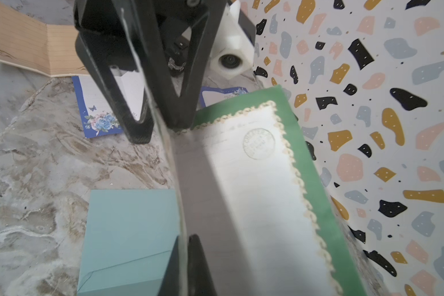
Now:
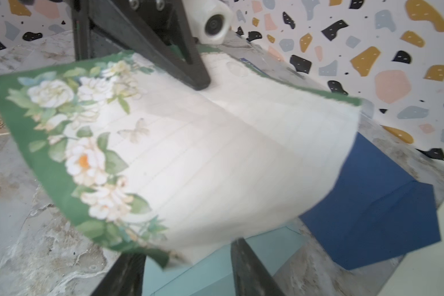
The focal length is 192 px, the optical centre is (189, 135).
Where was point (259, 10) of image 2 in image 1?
[274, 53]
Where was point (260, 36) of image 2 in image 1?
[266, 75]
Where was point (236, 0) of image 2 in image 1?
[258, 33]
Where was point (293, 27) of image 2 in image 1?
[295, 82]
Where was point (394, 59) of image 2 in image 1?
[359, 148]
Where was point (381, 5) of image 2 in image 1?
[366, 101]
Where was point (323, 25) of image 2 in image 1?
[319, 93]
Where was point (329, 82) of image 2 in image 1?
[305, 143]
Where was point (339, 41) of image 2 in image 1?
[325, 113]
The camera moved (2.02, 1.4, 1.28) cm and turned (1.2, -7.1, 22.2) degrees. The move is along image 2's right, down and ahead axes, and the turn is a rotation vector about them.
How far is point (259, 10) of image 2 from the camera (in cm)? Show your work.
Match in image 1: (274, 53)
Lens distortion: small, but non-square pixels can throw off triangulation
Estimated depth ≈ 50.1 cm
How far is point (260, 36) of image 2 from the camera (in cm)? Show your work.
Match in image 1: (266, 75)
Lens distortion: small, but non-square pixels can throw off triangulation
Estimated depth ≈ 53.4 cm
